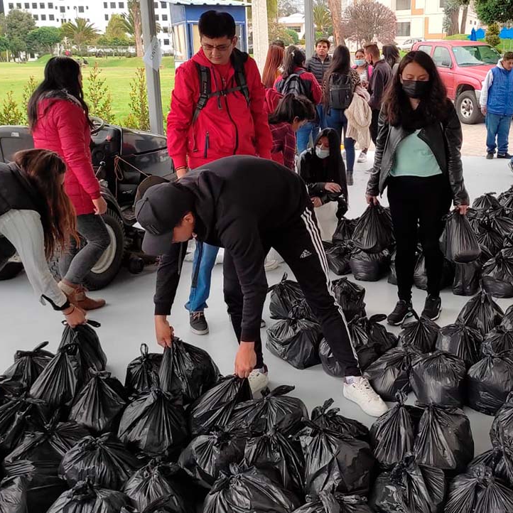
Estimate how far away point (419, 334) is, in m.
3.562
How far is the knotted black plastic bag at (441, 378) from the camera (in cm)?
312.1
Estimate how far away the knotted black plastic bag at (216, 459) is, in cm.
251.4
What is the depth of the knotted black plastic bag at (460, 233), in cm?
391.4
